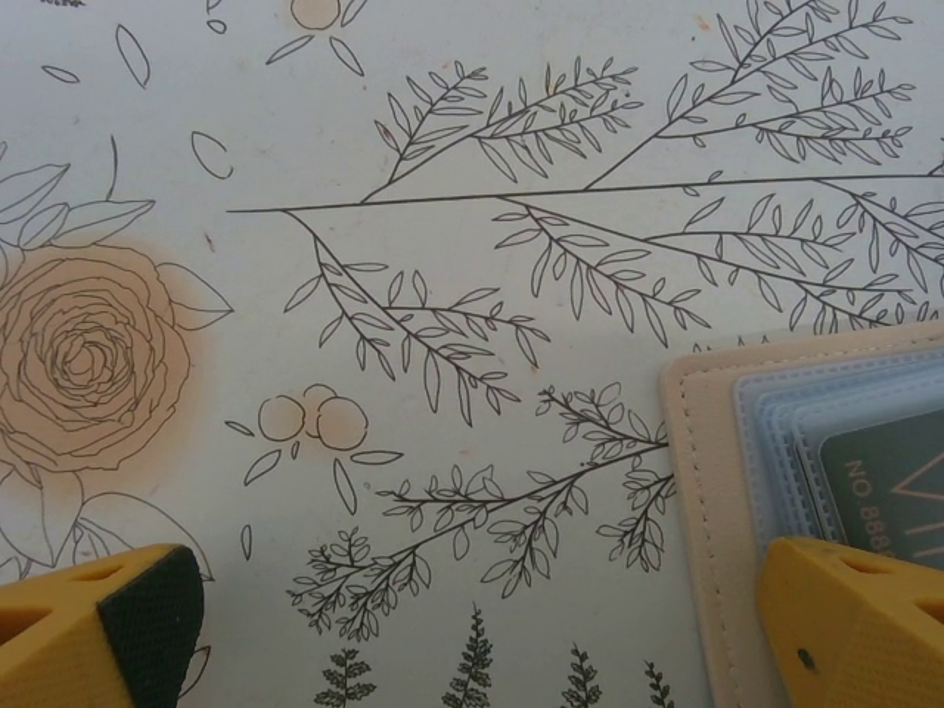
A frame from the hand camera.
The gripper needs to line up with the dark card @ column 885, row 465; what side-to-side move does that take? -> The left/right displacement of the dark card @ column 885, row 465 relative to the tool tip is 6.6 centimeters to the right.
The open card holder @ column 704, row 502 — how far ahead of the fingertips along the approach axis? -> Depth-wise, along the approach, the open card holder @ column 704, row 502 lies in front of the fingers by 1.0 centimeters.
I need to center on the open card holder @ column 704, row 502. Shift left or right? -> The open card holder @ column 704, row 502 is positioned to the gripper's right.
